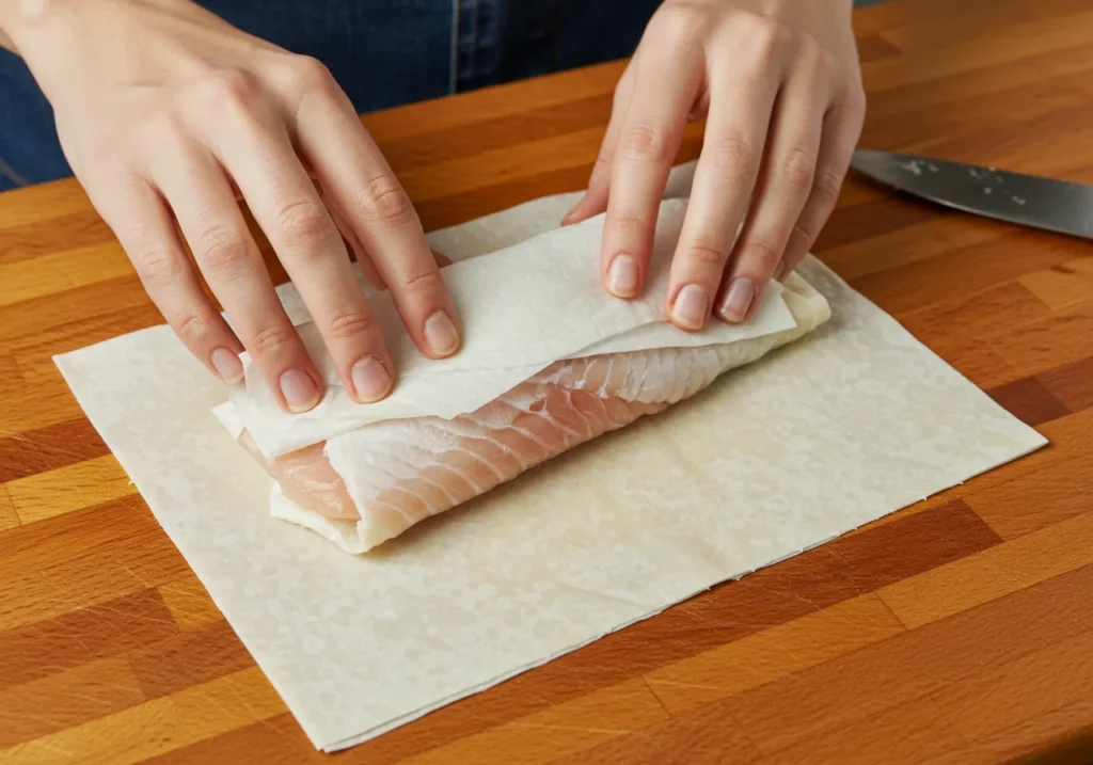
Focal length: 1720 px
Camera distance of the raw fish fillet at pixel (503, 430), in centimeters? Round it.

About 51 centimeters from the camera.

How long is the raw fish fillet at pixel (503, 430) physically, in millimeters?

Somewhere around 165 millimeters.

